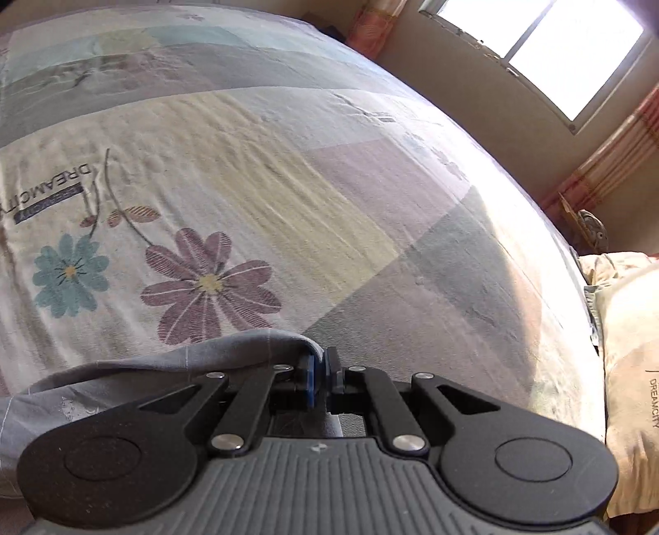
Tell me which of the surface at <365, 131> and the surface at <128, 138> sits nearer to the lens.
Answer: the surface at <128, 138>
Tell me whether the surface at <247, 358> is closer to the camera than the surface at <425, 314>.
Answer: yes
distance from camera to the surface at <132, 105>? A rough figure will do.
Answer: 274 millimetres
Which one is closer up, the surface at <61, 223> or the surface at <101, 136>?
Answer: the surface at <61, 223>
